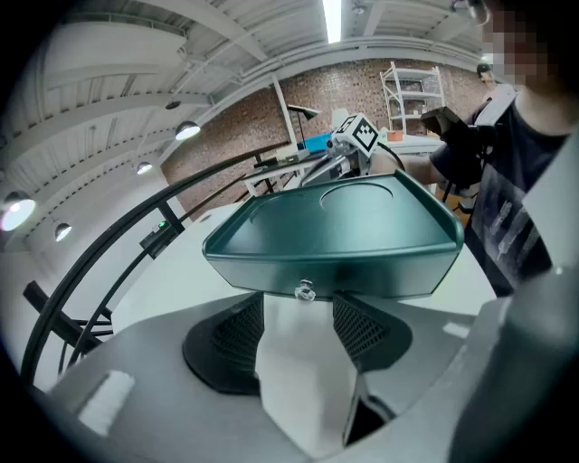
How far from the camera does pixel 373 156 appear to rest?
266 millimetres

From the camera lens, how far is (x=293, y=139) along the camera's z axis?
9.552ft

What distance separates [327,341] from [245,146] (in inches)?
157.80

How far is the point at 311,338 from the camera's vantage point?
0.102 metres

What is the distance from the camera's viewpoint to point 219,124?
9.096ft

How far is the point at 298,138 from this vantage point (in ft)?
9.557

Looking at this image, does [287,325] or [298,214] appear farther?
[298,214]

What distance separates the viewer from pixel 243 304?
0.227 feet

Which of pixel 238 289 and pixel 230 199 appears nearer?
pixel 238 289

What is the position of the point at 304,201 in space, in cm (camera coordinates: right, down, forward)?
(1.7, -3.8, 17.3)

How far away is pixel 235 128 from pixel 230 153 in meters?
0.686

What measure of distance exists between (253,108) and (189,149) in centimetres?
242.0

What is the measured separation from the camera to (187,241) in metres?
0.387

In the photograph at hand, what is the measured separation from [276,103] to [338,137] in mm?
3434

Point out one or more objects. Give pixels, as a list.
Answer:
- small clear knob (306, 291)

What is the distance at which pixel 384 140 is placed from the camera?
89.1 cm

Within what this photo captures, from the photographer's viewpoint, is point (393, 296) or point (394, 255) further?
point (393, 296)

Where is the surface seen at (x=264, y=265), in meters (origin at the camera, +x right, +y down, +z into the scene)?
(-0.024, 0.031, 0.118)
